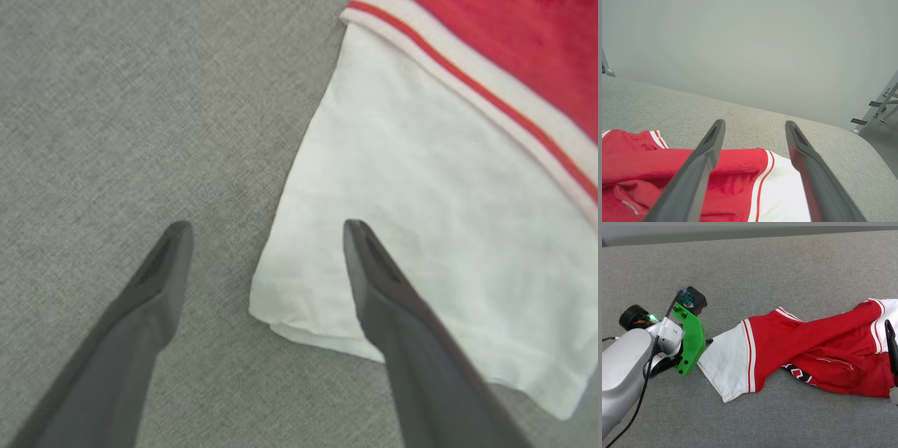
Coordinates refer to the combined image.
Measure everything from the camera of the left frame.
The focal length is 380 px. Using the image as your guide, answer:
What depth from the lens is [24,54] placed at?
139mm

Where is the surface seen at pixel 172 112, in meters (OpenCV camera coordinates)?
(-0.050, -0.045, 0.143)

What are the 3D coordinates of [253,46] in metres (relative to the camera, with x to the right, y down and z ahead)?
(-0.018, -0.070, 0.145)

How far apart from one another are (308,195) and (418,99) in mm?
56

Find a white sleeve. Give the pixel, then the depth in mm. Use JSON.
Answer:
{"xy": [439, 250], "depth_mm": 151}

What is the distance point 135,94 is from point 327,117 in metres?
0.077

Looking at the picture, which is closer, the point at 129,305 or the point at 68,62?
the point at 129,305

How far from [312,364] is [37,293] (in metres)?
0.114

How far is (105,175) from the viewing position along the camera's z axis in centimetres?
14.2

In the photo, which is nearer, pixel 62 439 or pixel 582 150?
pixel 62 439

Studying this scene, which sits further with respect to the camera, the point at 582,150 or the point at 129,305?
the point at 582,150

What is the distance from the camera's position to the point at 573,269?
0.149 m

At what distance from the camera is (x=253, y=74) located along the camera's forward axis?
146 mm

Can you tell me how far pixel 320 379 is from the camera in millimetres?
155

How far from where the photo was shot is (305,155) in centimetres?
14.7

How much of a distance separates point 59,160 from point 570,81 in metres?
0.196

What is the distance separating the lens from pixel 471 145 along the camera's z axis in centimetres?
14.7

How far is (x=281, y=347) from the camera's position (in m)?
0.152
